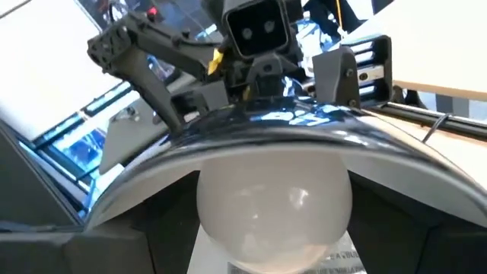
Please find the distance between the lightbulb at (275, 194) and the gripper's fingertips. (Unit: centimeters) 2.7 cm
